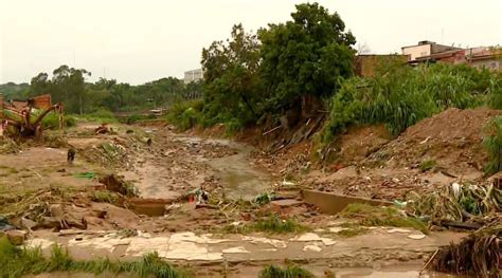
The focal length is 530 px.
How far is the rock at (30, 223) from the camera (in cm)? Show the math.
Edge pixels: (21, 218), (36, 225)
Actual span ≈ 26.9 cm
Span in pixels = √((36 - 21)² + (225 - 218)²) = 17 px
Distance from the camera = focal length · actual span / span in pixels = 530 · 26.9 / 17 = 838.6 cm
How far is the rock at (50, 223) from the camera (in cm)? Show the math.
Edge pixels: (38, 224), (62, 225)
Actual span ≈ 37.8 cm
Span in pixels = √((62 - 38)² + (225 - 224)²) = 24 px
Distance from the camera = focal length · actual span / span in pixels = 530 · 37.8 / 24 = 834.8 cm
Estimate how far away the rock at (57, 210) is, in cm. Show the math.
Edge pixels: (49, 210), (63, 210)
Actual span ≈ 24.0 cm
Span in pixels = 63 - 49 = 14 px
Distance from the camera = focal length · actual span / span in pixels = 530 · 24.0 / 14 = 908.6 cm
